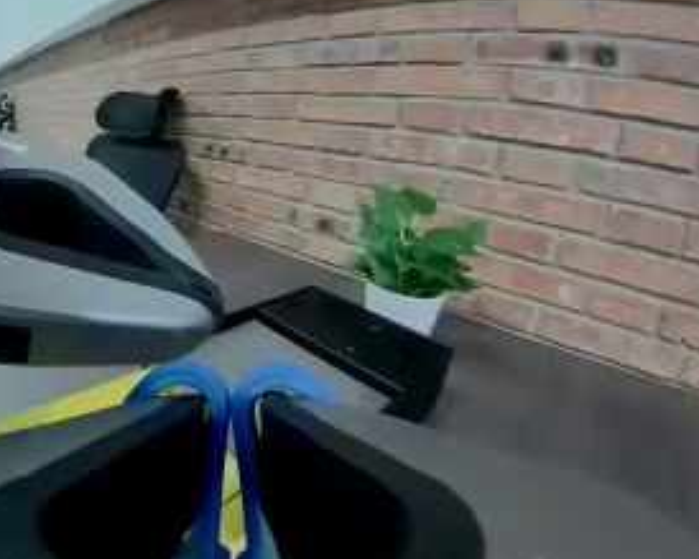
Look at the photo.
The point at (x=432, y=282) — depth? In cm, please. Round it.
50 cm.

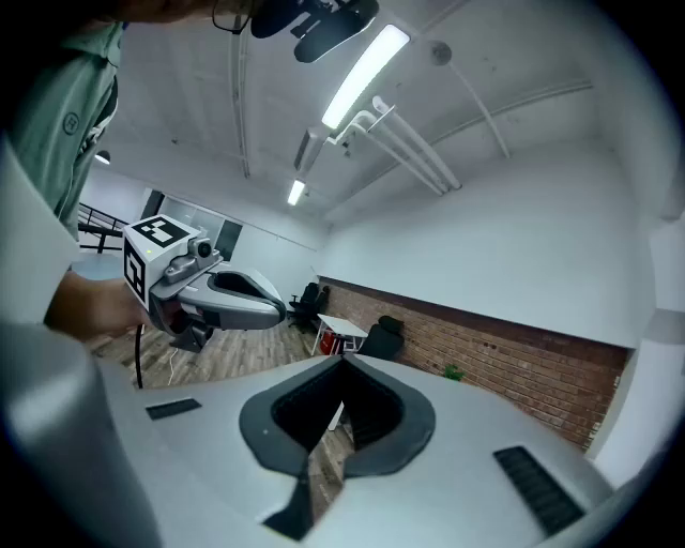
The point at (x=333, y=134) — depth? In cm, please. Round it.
147 cm.

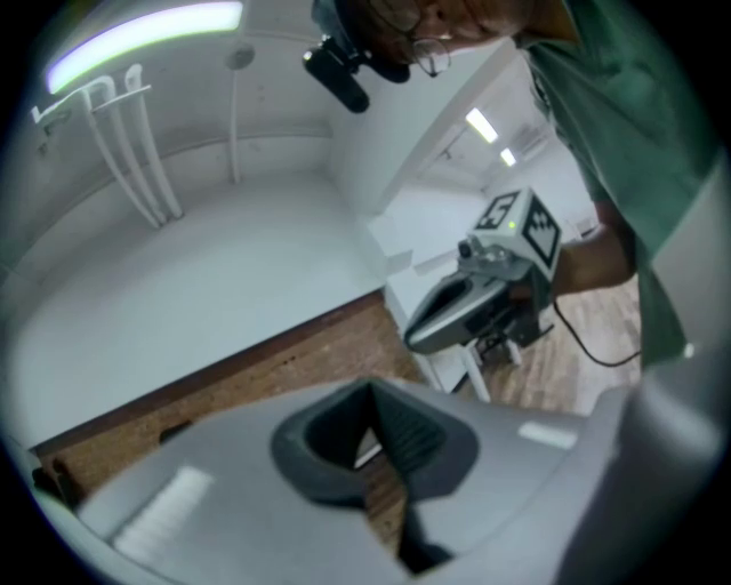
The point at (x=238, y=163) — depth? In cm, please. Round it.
131 cm.

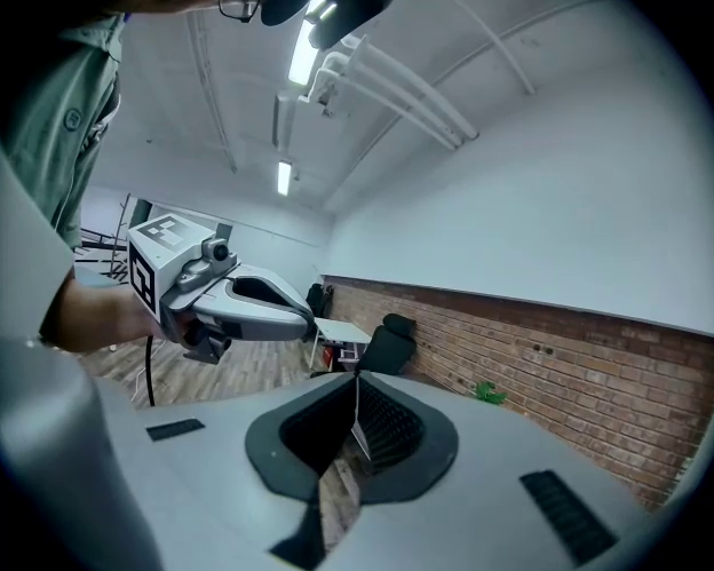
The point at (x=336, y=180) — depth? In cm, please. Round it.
301 cm.

